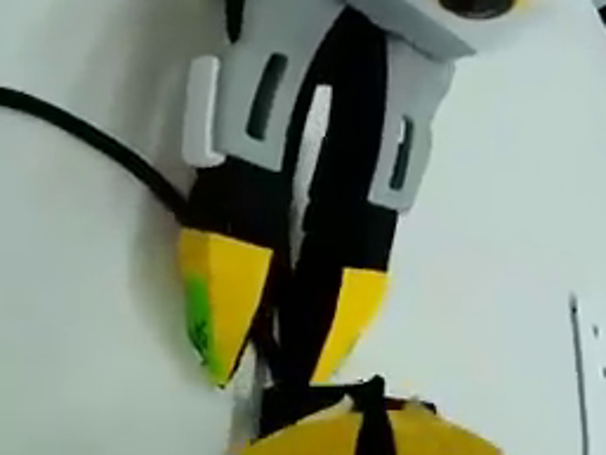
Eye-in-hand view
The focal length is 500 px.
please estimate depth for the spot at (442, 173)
0.280 meters.
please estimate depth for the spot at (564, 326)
0.314 meters.
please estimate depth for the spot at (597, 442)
0.287 meters.
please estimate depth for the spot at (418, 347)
0.217 meters.
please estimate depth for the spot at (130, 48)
0.176 meters.
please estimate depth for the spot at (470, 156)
0.306 meters.
